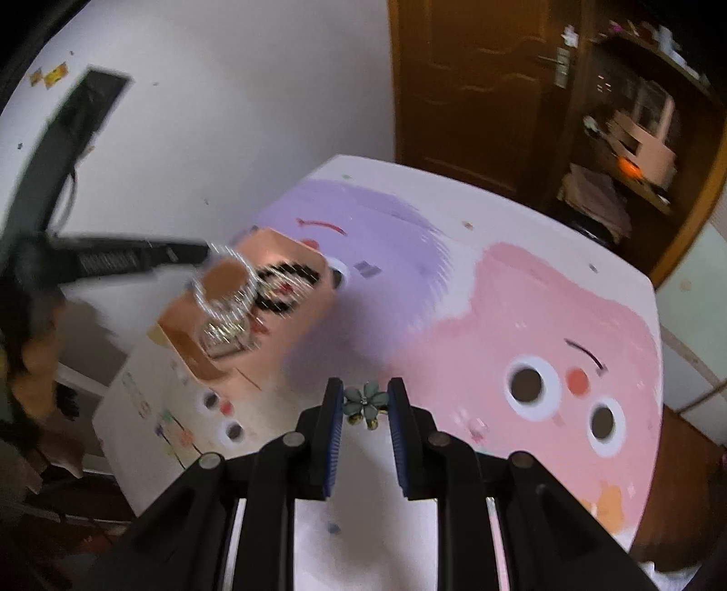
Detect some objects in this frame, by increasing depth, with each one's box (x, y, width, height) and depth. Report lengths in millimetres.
pink storage box: [158, 229, 176, 169], 276 mm
black beaded bracelet: [255, 263, 65, 51], 312 mm

